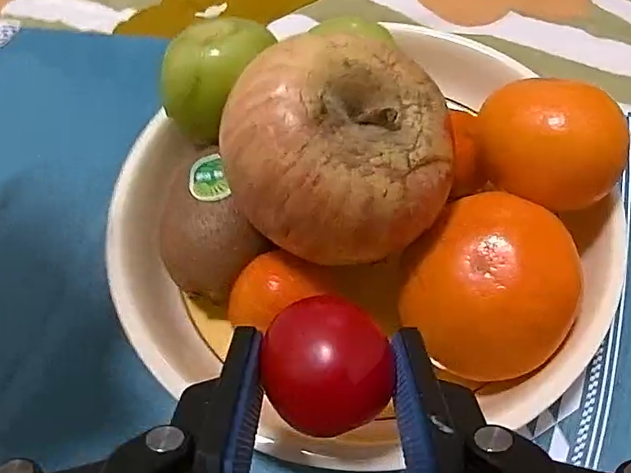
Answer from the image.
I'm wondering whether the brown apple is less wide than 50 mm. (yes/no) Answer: no
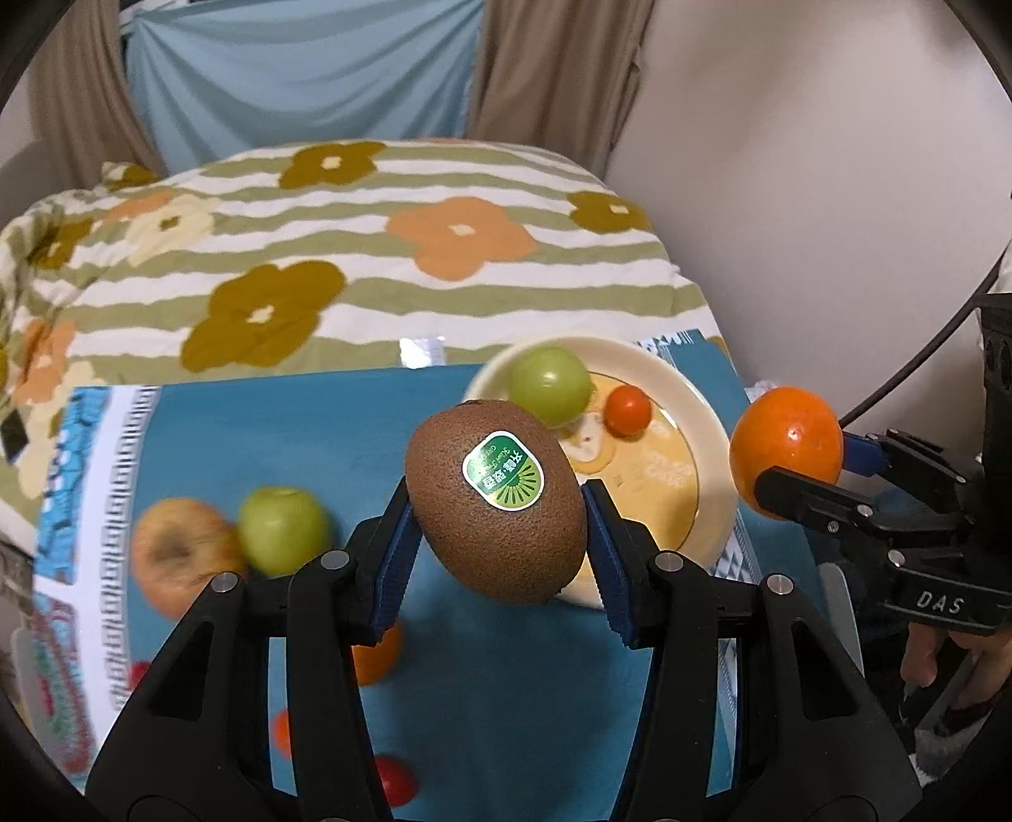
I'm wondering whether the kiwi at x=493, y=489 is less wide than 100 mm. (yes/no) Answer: yes
